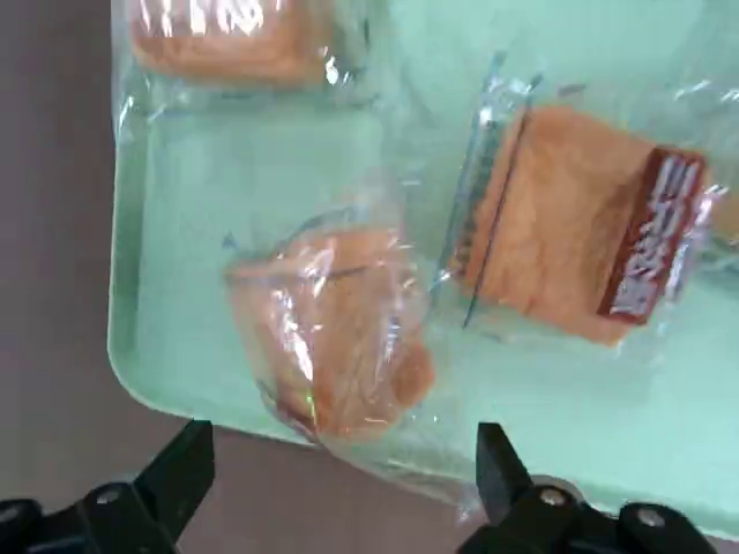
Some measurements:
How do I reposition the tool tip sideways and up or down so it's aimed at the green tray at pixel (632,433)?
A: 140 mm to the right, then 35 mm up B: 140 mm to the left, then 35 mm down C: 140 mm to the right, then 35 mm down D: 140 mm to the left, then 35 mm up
C

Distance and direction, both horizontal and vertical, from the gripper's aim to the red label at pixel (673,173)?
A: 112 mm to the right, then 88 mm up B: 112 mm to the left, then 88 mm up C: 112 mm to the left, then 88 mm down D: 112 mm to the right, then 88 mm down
A

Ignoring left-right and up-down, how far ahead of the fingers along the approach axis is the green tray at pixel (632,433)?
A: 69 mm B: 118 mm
A

